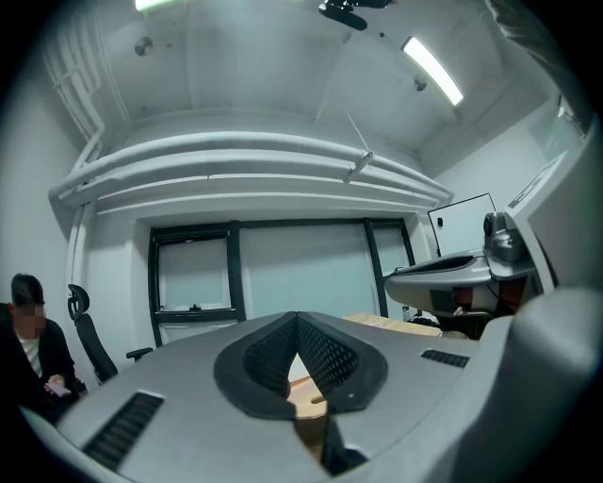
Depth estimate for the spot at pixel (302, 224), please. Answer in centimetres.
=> 161.6 cm
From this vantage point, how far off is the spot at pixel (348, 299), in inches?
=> 60.6 in
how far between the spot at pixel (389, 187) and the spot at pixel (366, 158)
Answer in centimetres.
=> 73.3 cm
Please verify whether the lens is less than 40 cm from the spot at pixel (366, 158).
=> No
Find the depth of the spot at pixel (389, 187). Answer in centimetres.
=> 145.2 cm
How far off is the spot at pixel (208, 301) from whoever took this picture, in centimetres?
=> 117.2 cm
